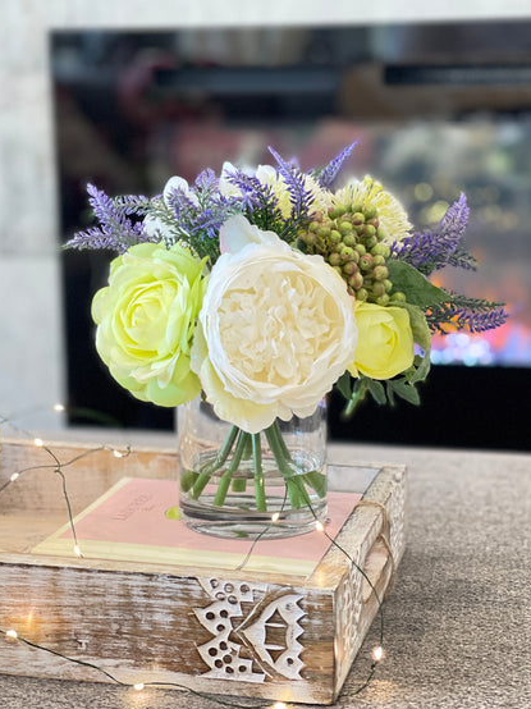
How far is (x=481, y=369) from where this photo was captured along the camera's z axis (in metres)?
2.51

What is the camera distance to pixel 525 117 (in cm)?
245

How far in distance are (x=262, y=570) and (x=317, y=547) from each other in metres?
0.06

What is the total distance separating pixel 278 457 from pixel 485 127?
6.33ft

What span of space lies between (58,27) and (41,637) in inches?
90.4

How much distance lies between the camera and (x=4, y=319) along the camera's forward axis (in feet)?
9.44

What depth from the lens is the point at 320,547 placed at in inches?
28.3

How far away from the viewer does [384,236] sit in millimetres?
727

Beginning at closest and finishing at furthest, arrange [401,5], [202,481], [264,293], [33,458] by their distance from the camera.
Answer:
1. [264,293]
2. [202,481]
3. [33,458]
4. [401,5]

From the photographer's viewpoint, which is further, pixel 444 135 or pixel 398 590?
pixel 444 135

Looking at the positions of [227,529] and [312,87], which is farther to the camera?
[312,87]

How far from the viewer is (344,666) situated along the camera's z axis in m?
0.66

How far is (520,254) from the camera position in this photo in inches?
99.1

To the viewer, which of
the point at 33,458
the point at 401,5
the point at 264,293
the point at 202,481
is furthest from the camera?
the point at 401,5

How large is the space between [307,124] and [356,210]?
1901 mm

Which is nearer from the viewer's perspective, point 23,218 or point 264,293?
point 264,293

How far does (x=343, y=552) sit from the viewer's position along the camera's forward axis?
706mm

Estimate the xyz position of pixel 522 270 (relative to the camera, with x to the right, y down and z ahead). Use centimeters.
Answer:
(64, -21, 252)

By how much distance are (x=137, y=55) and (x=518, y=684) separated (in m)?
2.22

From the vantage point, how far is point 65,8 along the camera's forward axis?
8.81 ft

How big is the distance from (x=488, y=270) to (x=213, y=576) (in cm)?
198

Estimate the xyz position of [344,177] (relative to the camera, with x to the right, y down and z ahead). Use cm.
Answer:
(21, -46, 262)

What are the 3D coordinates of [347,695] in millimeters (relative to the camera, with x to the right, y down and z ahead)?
(53, 221, 649)
